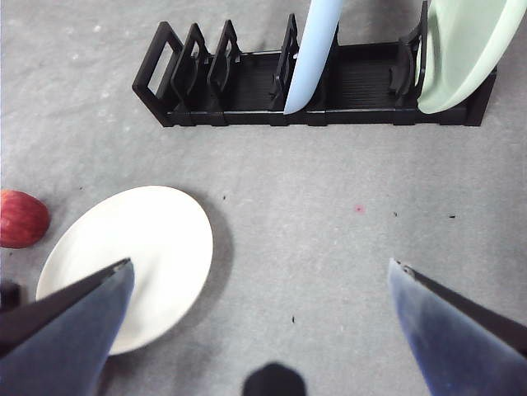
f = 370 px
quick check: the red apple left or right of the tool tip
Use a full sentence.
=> To reach the red apple, the hand has to go left.
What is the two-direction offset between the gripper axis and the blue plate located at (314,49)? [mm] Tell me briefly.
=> It's 39 mm to the right and 74 mm up.
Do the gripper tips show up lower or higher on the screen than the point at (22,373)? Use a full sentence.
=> In the image, the gripper tips appear higher than the point at (22,373).
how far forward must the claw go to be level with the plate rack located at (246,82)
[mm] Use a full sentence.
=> The gripper's remaining advance to be level with the plate rack is 421 mm.
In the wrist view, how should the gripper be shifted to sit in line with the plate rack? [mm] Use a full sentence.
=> The end effector points straight at the plate rack after shifting 31 mm to the left and 34 mm up.
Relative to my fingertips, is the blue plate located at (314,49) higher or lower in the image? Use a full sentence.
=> The blue plate located at (314,49) is higher in the image.
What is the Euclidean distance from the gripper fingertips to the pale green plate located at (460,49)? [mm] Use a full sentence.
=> The separation between the fingertips and the pale green plate located at (460,49) measures 359 mm.
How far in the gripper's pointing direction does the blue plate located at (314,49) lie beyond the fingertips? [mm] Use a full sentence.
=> To be level with the blue plate located at (314,49), the gripper must still advance 236 mm.
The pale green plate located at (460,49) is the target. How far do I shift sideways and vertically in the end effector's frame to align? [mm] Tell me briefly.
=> Shift 195 mm to the right and 74 mm up.
